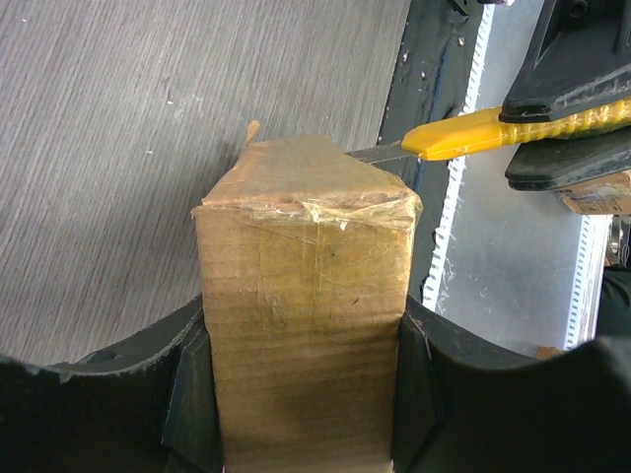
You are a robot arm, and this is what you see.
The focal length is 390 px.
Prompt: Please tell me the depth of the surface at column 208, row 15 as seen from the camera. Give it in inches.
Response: About 10.0 inches

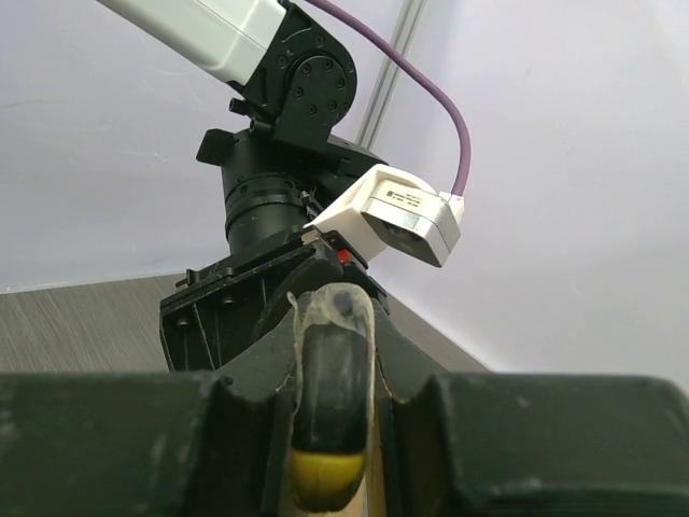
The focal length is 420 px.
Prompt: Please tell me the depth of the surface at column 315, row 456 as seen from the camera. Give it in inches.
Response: About 2.8 inches

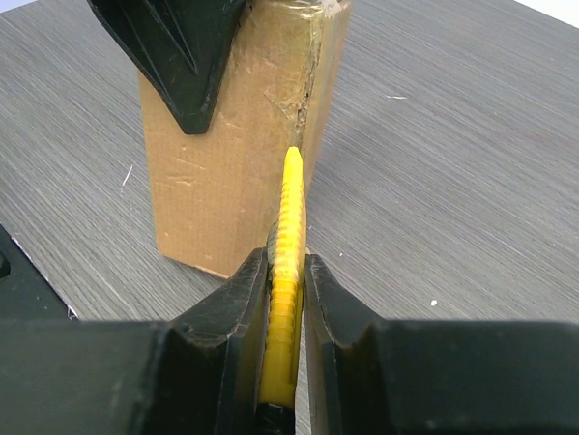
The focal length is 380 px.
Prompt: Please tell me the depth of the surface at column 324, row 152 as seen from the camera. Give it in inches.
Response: About 14.5 inches

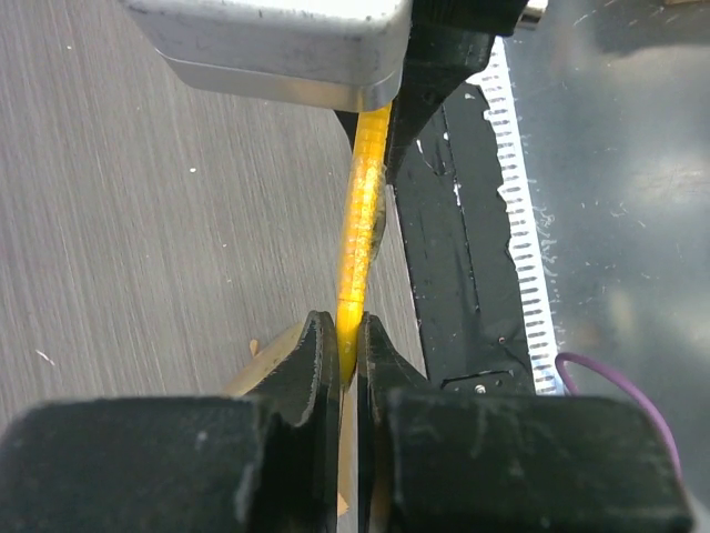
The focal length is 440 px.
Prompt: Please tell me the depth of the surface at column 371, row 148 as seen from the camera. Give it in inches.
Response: About 5.3 inches

